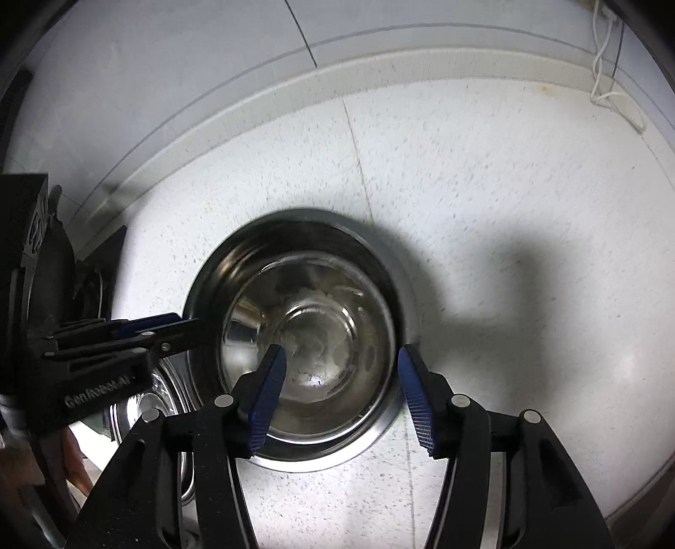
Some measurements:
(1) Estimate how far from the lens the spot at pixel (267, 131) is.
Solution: 30.0 cm
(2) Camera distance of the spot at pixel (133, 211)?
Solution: 38.0 cm
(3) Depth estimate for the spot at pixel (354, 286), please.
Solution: 18.2 cm
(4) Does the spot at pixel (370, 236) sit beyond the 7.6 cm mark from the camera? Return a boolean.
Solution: true
